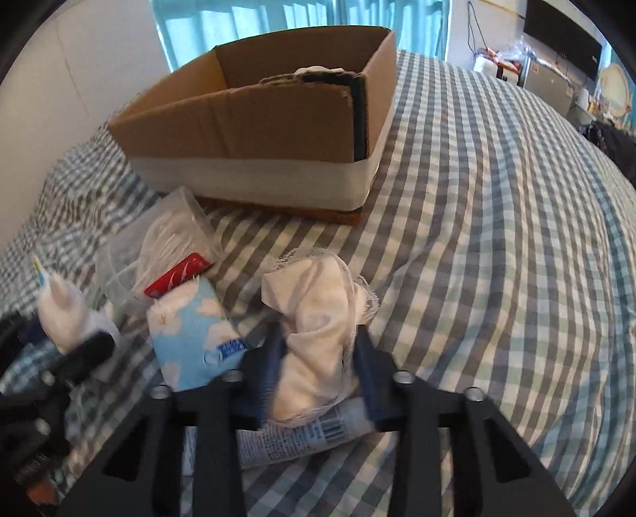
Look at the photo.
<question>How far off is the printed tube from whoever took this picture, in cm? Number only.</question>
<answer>9.3</answer>
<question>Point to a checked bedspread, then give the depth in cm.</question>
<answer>(497, 239), 13.2 cm</answer>
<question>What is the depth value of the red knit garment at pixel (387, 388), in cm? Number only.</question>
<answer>Not visible</answer>
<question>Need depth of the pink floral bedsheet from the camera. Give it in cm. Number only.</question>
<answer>Not visible</answer>
